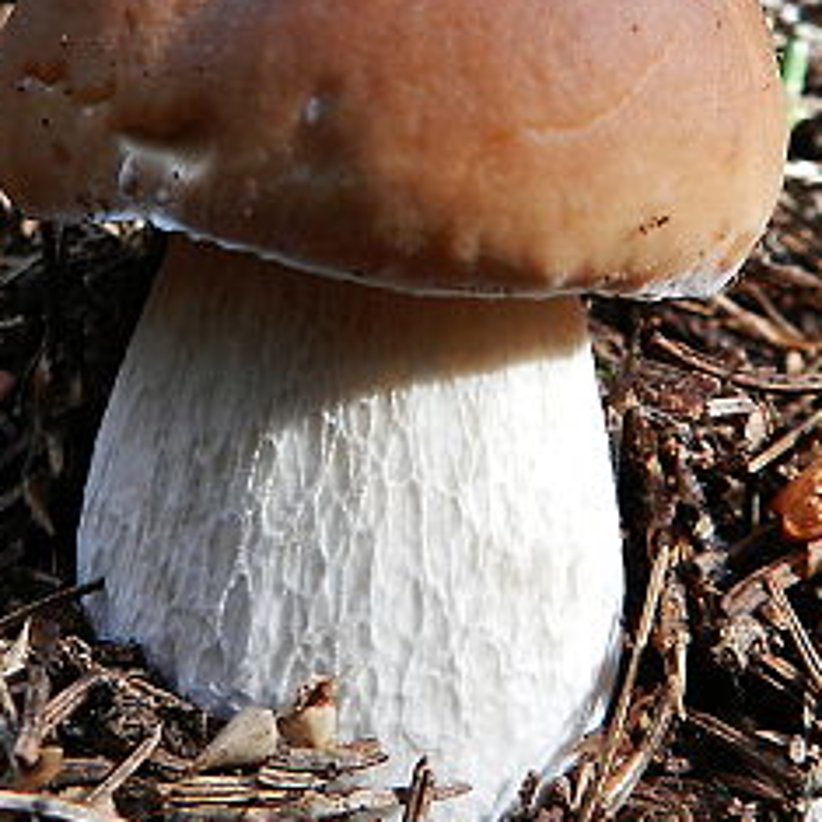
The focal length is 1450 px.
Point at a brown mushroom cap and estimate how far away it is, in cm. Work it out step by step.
Position in the image: (404, 40)
Edges: (19, 12), (774, 75)
Span in the image = sqrt((774 - 19)**2 + (75 - 12)**2) = 758 px
Physical span ~ 6.9 cm
Depth = focal length * physical span / span in the image = 1450 * 6.9 / 758 = 13.2 cm
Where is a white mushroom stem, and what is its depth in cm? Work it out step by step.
Position in the image: (362, 512)
Edges: (131, 351), (606, 687)
Span in the image = sqrt((606 - 131)**2 + (687 - 351)**2) = 582 px
Physical span ~ 6.1 cm
Depth = focal length * physical span / span in the image = 1450 * 6.1 / 582 = 15.2 cm
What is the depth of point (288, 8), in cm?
13.0
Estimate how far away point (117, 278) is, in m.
0.188
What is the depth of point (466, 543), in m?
0.153
